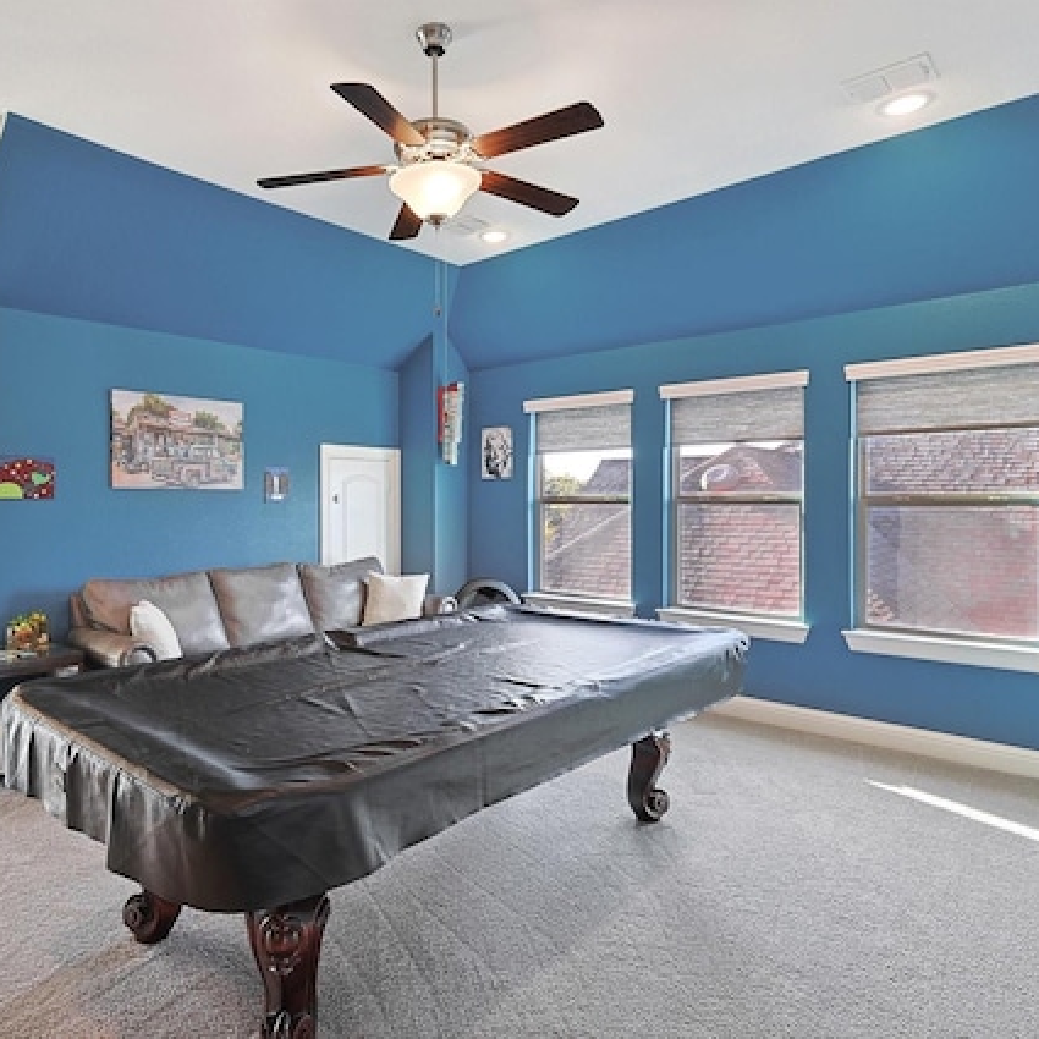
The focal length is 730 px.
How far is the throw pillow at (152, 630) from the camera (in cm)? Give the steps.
Edge pixels: (138, 602), (172, 660)
Real span: about 36.4 cm
Apparent span = sqrt((172 - 138)^2 + (660 - 602)^2) = 67 px
Distance from the camera = focal length * real span / apparent span = 730 * 36.4 / 67 = 396.6 cm
